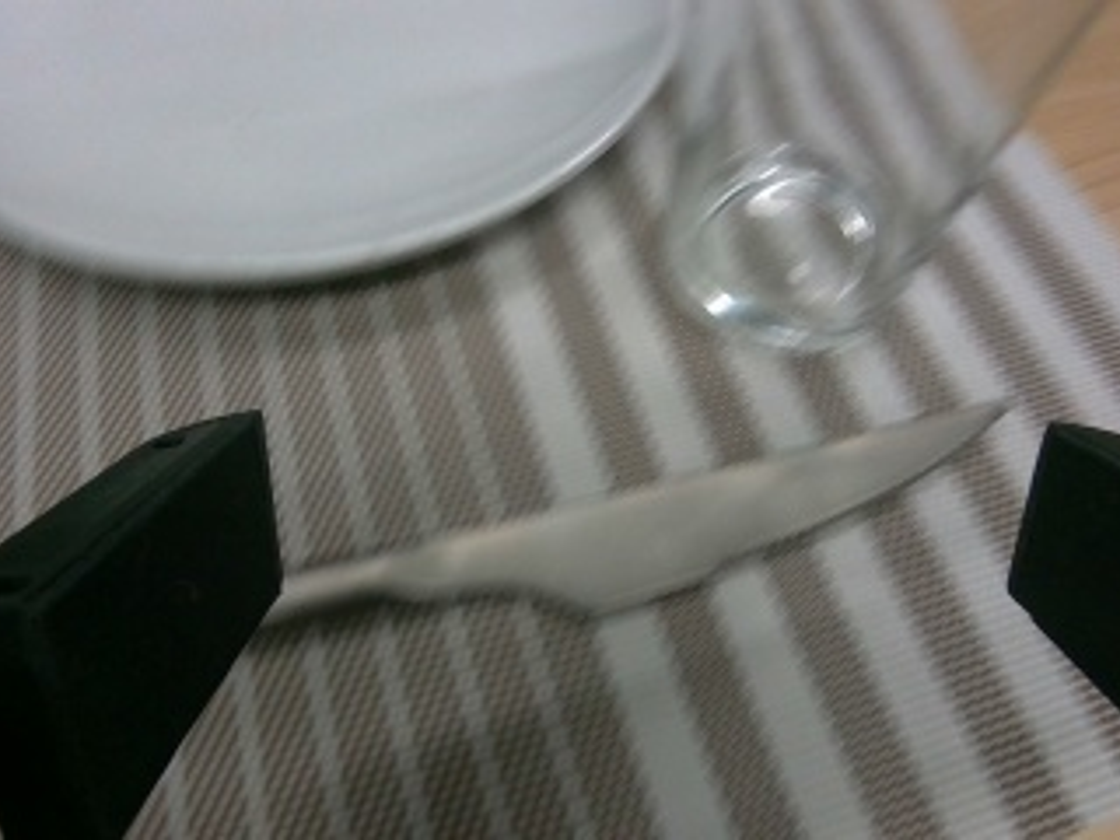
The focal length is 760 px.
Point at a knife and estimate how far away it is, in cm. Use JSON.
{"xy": [603, 554], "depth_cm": 14.4}
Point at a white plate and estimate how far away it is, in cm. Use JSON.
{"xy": [190, 141], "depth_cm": 19.0}
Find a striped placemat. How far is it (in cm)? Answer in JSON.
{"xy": [838, 698], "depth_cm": 13.6}
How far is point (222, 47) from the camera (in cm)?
20.7
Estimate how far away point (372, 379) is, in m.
0.165
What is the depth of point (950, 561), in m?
0.147
